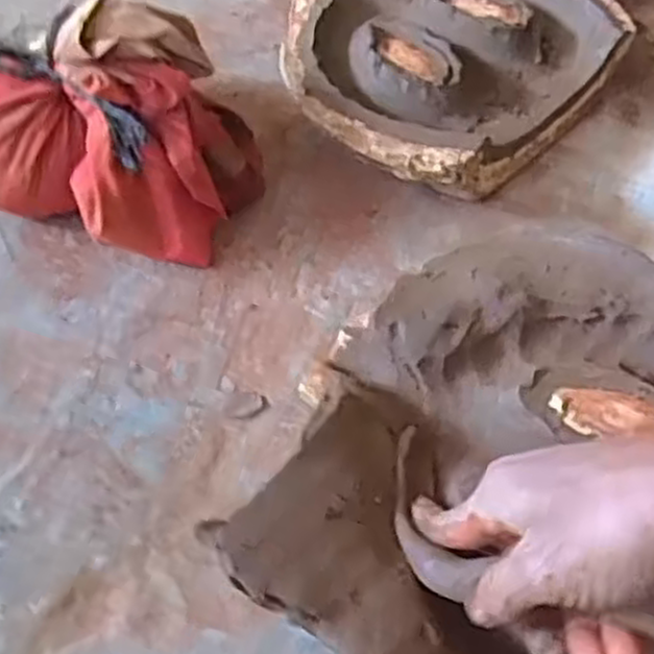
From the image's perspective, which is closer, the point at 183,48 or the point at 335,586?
the point at 335,586

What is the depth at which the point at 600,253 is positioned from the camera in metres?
0.494

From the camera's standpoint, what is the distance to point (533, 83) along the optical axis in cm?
64.5

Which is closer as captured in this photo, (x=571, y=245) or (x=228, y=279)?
(x=571, y=245)

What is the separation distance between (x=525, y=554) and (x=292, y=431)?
0.218 meters

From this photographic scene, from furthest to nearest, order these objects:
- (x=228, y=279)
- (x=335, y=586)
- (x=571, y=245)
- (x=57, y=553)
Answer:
(x=228, y=279) → (x=571, y=245) → (x=57, y=553) → (x=335, y=586)

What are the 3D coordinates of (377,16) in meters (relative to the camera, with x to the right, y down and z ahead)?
(0.040, -0.252, 0.666)

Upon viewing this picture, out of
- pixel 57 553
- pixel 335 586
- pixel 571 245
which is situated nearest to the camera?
pixel 335 586

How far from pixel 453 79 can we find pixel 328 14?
4.72 inches

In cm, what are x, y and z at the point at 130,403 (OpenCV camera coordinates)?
(-12.4, 4.8, 51.4)

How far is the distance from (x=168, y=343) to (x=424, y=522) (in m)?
0.217

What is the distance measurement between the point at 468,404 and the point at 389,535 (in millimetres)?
100

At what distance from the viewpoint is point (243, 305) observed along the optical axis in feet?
1.847

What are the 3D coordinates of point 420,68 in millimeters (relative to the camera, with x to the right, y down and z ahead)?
(70, -192, 611)

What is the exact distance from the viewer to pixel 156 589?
1.492 feet

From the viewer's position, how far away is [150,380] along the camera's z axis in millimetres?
524

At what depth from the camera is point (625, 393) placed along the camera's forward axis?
461mm

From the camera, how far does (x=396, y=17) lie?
2.152 ft

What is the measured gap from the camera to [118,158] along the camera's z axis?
0.529 metres

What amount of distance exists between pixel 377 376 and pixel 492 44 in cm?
30.7

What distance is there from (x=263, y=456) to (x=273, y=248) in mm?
162

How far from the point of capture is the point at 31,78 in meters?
0.539

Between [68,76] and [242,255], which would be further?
[242,255]
